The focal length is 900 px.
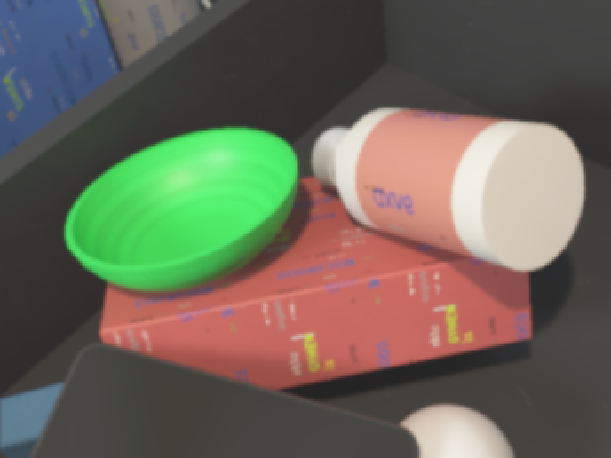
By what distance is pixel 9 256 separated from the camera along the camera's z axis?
0.426 meters

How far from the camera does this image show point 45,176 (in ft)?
1.370

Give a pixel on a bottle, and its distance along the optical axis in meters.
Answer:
(459,181), 0.326 meters

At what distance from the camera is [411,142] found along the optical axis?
35.4cm

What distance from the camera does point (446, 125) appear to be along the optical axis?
35.0 centimetres

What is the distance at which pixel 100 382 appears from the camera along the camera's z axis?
1.187 ft
